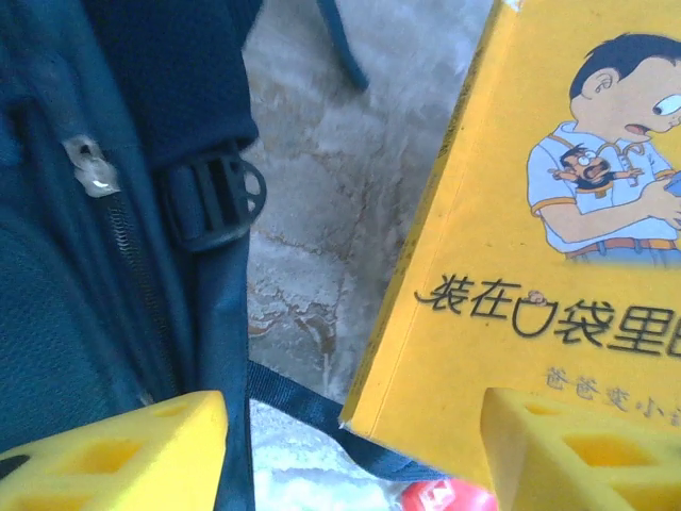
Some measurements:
<question>If the hand keeps moving straight where it points, how far until the fingertips are level with the yellow book located at column 535, row 284?
[A] 0.058 m
[B] 0.033 m</question>
<answer>[A]</answer>
<question>For alignment with the yellow book located at column 535, row 284, is a rightward move of the end effector required?
[A] No
[B] Yes</question>
<answer>[B]</answer>
